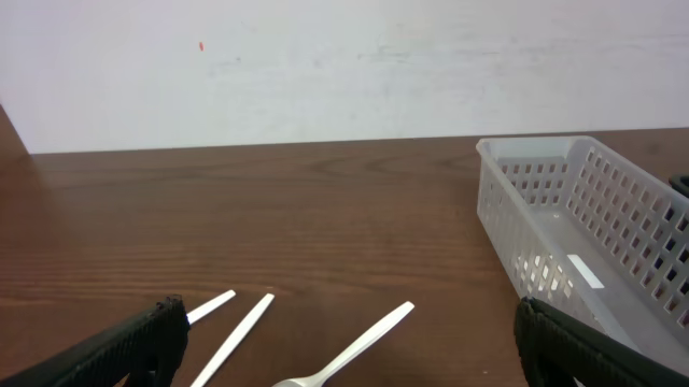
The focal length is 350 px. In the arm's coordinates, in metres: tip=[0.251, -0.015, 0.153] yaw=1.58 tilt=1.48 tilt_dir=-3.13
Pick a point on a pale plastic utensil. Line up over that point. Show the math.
Pale plastic utensil: at (340, 361)
Going straight down, the gripper lands: below the picture
Error right in the picture ≈ -0.008 m
Error up in the picture ≈ 0.094 m
Picture right, in the arm's axes = (cos(yaw), sin(yaw)) = (cos(1.58), sin(1.58)) = (-0.009, 1.000)
Picture up, in the arm's axes = (-sin(yaw), cos(yaw)) = (-1.000, -0.009)
Move = error right × picture right + error up × picture up = -0.008 × (-0.009, 1.000) + 0.094 × (-1.000, -0.009) = (-0.094, -0.009) m
Target = tip + move = (0.251, -0.015) + (-0.094, -0.009) = (0.157, -0.024) m
Distance to move = √((-0.094)² + (-0.009)²) = 0.094 m
Lined up before moving (within 0.02 m)? 0.094 ≥ 0.02, so no
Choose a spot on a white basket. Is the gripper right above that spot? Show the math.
White basket: at (585, 220)
Going straight down, the gripper lands: below the picture
Error right in the picture ≈ 0.251 m
Error up in the picture ≈ 0.240 m
Picture right, in the arm's axes = (cos(yaw), sin(yaw)) = (cos(1.58), sin(1.58)) = (-0.009, 1.000)
Picture up, in the arm's axes = (-sin(yaw), cos(yaw)) = (-1.000, -0.009)
Move = error right × picture right + error up × picture up = 0.251 × (-0.009, 1.000) + 0.240 × (-1.000, -0.009) = (-0.242, 0.249) m
Target = tip + move = (0.251, -0.015) + (-0.242, 0.249) = (0.009, 0.234) m
Distance to move = √((-0.242)² + 0.249²) = 0.347 m
Lined up (within 0.02 m)? 0.347 ≥ 0.02, so no
